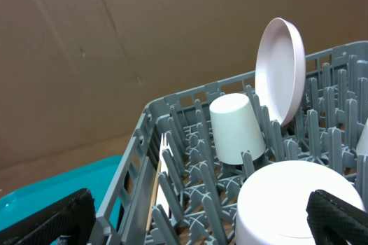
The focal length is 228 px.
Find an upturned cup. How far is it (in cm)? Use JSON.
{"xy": [236, 129], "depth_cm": 30.3}
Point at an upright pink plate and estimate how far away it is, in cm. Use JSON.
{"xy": [281, 66], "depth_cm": 39.1}
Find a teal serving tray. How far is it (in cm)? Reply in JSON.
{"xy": [20, 196], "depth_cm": 49.4}
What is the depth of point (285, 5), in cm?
53.1
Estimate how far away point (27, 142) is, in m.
0.66
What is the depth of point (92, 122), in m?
0.64
